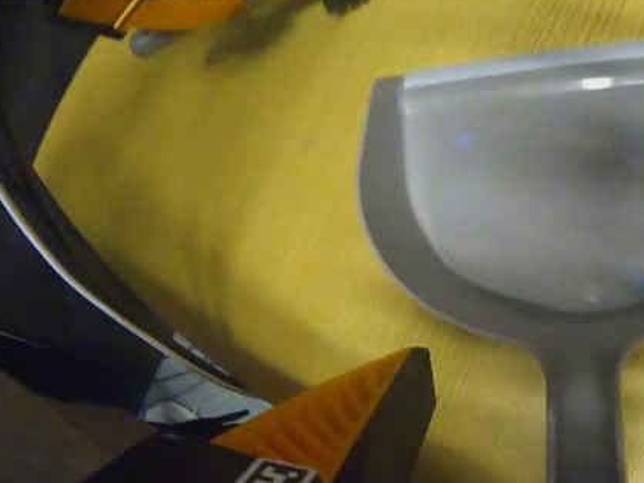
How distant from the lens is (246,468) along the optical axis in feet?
0.30

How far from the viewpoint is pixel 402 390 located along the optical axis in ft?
0.44

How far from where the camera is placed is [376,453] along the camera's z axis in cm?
10.4

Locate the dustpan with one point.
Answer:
[586,177]

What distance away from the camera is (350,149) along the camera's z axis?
0.26 meters

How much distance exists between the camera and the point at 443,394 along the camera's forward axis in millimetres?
214

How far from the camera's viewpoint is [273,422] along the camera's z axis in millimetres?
116

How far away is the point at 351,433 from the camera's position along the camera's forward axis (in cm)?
10.8

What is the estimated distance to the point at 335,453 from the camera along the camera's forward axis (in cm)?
10.1

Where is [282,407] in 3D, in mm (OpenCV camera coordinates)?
(-14, 48, 123)
